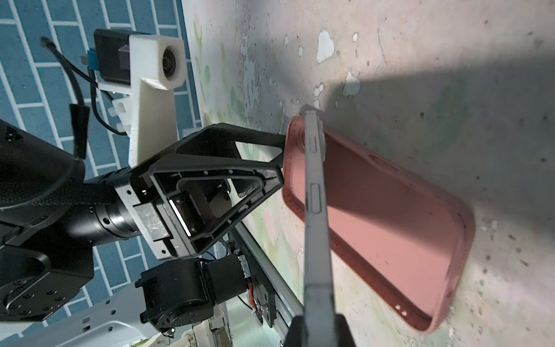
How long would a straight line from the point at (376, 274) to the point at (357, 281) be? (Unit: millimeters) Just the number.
39
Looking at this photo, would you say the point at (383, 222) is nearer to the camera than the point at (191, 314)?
yes
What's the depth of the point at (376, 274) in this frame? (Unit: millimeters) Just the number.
164
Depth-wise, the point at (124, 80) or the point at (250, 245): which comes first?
point at (124, 80)
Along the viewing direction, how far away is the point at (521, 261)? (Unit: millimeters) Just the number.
95
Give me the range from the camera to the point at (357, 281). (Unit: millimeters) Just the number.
200
